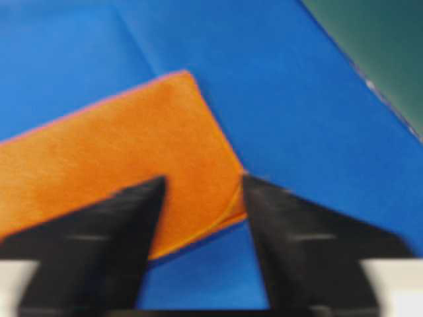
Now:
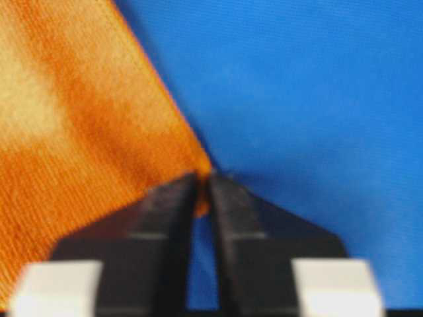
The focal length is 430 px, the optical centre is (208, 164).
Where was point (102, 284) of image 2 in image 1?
on the gripper
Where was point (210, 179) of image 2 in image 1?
on the gripper
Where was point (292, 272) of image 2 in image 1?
on the gripper
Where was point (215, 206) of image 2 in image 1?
on the gripper
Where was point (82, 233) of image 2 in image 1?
on the gripper
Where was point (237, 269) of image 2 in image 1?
on the gripper
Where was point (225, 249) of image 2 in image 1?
on the gripper
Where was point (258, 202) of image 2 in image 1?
on the gripper
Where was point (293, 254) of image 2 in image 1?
on the gripper
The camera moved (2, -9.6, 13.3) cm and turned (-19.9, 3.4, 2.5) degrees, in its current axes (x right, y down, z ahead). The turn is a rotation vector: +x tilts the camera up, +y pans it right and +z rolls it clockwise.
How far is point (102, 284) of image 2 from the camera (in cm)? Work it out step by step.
In image 1: it moves with the camera, so can't triangulate
Depth ~ 7.7 cm
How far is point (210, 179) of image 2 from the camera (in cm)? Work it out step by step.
In image 1: it moves with the camera, so can't triangulate
Depth ~ 14.0 cm
